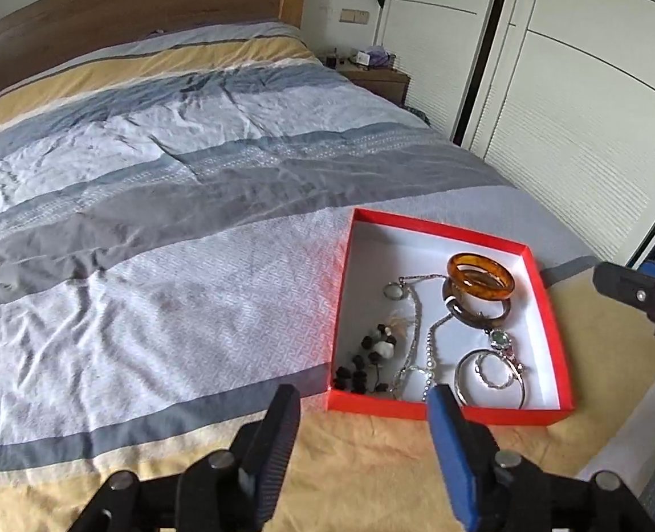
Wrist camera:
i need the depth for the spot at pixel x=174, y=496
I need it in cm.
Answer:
6.3
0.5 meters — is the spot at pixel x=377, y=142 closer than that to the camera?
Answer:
No
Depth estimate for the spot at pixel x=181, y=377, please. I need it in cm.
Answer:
24.9
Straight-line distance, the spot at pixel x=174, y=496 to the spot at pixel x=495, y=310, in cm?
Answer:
33.4
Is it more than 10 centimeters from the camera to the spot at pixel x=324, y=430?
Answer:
Yes
